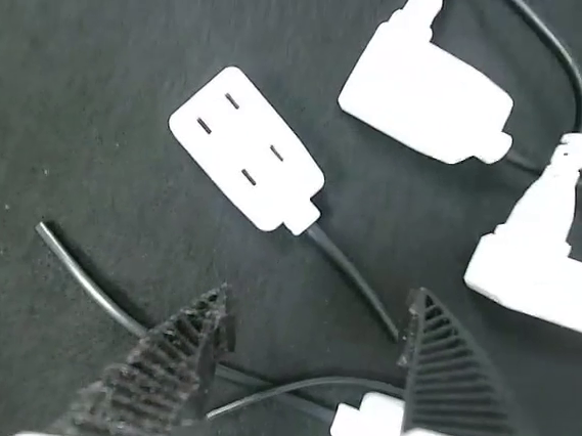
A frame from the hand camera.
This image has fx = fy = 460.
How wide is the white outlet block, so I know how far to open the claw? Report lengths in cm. roughly 3.1 centimeters
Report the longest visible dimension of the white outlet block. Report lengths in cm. roughly 5.6 centimeters
